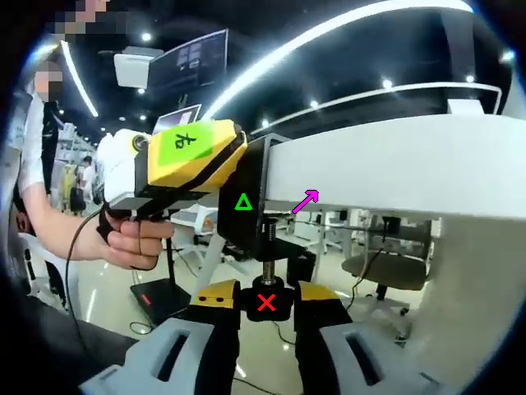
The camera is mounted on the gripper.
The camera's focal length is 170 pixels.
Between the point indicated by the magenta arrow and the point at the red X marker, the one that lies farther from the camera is the point at the red X marker.
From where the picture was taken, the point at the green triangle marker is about 8.3 centimetres away.
